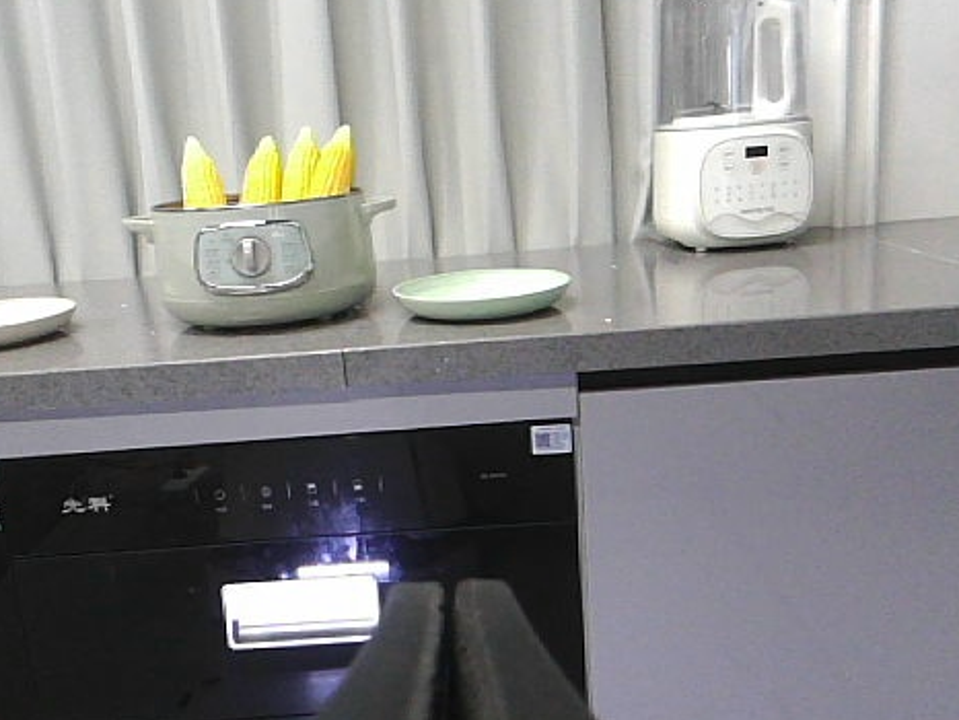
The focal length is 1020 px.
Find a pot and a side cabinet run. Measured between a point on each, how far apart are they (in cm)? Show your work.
Pot: pixel (289, 260), depth ~ 114.6 cm
Side cabinet run: pixel (813, 546), depth ~ 104.9 cm
Offset across the image ~ 63.1 cm
Depth offset = 114.6 - 104.9 = 9.7 cm
Distance = sqrt(offset across the image**2 + depth offset**2) = sqrt(63.1**2 + 9.7**2) = 63.8 cm
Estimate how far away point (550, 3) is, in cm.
156.5
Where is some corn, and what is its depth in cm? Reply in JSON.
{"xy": [200, 182], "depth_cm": 128.1}
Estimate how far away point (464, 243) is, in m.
1.678
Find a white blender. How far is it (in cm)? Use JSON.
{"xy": [731, 140], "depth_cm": 134.3}
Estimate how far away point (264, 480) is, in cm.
103.0
